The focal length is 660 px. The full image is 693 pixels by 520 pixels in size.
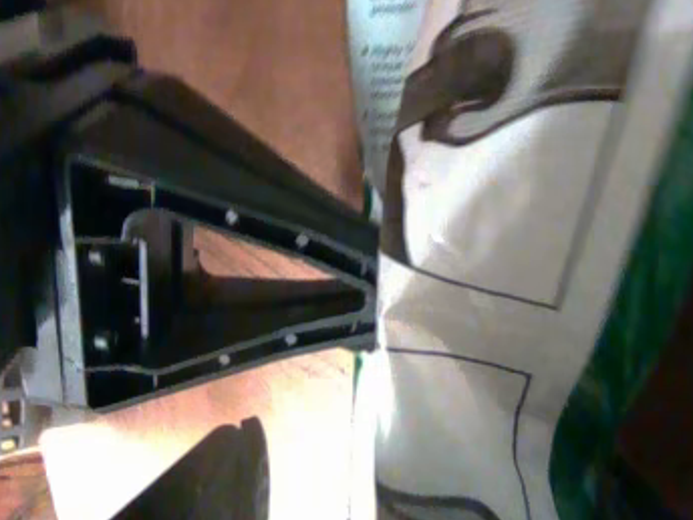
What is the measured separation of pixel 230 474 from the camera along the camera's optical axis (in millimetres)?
87

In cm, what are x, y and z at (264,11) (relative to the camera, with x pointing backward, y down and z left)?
(-24.3, -9.4, 3.0)

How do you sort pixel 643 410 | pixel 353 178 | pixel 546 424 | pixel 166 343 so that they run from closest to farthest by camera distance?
pixel 546 424
pixel 643 410
pixel 166 343
pixel 353 178

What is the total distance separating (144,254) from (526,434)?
0.282ft

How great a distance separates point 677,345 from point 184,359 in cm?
10.0

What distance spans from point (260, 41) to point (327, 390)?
133 mm

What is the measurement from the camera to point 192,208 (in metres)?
0.13

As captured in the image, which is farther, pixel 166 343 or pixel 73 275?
pixel 166 343

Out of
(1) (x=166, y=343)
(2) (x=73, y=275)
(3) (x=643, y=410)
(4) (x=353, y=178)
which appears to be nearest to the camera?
(3) (x=643, y=410)

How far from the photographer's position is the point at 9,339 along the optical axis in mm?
134

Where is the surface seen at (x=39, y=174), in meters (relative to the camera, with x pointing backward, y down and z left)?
(-0.122, -0.016, 0.055)

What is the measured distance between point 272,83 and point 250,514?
0.17 metres

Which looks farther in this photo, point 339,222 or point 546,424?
point 339,222

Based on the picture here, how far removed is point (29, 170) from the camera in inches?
4.66

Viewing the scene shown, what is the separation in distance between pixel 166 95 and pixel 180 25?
0.21 metres

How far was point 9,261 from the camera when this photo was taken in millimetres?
119

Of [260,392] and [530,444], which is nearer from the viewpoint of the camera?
[530,444]

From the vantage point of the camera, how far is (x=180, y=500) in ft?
0.24

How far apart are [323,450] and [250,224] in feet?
0.33

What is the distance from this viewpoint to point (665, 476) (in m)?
0.11

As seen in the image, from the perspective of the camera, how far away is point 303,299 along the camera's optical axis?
154mm

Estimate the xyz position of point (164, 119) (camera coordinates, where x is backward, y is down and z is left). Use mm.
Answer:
(-141, -30, 39)

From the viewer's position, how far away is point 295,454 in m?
0.23
